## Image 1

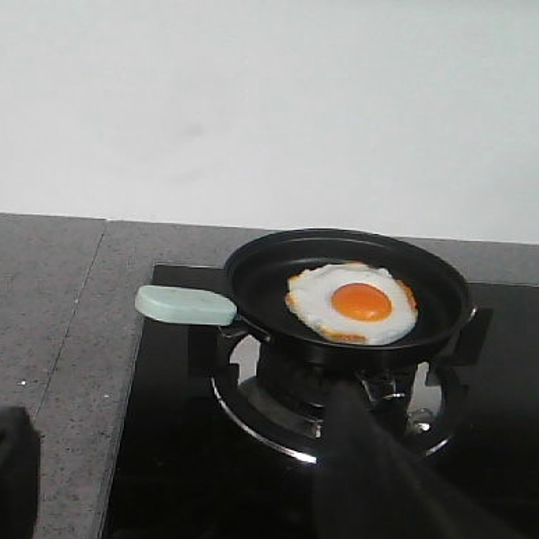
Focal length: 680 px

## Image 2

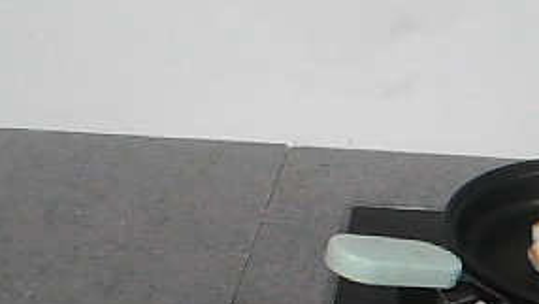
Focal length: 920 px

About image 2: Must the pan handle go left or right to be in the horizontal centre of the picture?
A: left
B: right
A
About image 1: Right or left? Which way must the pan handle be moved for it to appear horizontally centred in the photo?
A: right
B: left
A
